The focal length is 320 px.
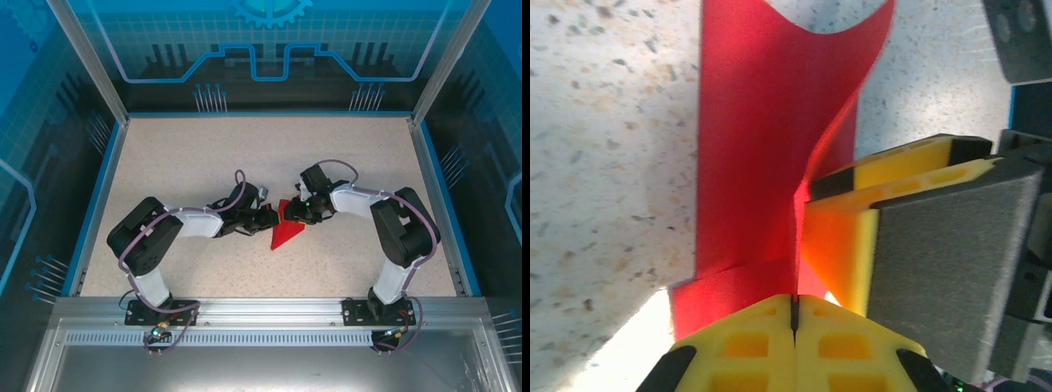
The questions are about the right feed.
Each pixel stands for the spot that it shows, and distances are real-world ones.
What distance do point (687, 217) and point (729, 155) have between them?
0.025 meters

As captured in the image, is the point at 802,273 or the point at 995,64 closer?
the point at 802,273

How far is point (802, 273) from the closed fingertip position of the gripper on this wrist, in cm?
5.2

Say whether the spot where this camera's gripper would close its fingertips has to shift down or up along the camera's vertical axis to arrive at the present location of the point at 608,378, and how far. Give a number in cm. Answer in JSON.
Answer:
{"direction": "down", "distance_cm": 1.8}

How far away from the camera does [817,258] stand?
0.340ft

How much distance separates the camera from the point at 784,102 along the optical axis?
12.6cm

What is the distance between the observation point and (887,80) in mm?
189

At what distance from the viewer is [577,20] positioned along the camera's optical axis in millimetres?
75

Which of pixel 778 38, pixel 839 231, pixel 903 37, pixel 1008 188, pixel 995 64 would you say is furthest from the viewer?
pixel 995 64

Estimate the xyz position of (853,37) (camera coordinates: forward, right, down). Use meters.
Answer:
(0.154, 0.030, -0.077)

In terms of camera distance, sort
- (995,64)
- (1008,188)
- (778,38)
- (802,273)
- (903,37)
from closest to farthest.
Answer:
1. (1008,188)
2. (778,38)
3. (802,273)
4. (903,37)
5. (995,64)

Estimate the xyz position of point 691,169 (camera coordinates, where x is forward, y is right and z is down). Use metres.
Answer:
(0.102, -0.032, -0.008)

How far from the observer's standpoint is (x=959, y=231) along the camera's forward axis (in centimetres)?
7.6

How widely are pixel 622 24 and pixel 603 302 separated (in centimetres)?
7.5

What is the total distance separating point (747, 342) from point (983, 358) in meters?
0.063

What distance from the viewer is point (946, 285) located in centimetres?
8.0

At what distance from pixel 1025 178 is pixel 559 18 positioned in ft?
0.366

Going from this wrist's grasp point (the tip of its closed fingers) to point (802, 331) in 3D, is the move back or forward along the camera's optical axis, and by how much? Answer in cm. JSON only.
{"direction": "back", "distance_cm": 2.4}

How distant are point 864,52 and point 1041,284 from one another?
12.6 cm

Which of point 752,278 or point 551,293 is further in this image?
point 752,278

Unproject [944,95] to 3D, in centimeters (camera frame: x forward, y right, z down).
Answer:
(26.0, 12.6, -8.2)

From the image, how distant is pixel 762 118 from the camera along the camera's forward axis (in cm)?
11.9

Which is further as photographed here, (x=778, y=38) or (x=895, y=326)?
(x=778, y=38)

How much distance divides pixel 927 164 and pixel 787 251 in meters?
0.069

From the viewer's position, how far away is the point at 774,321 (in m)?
0.074

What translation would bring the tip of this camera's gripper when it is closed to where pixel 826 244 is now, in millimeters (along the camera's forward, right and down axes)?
(5, 10, -19)

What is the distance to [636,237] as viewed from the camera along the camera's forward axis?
0.300 ft
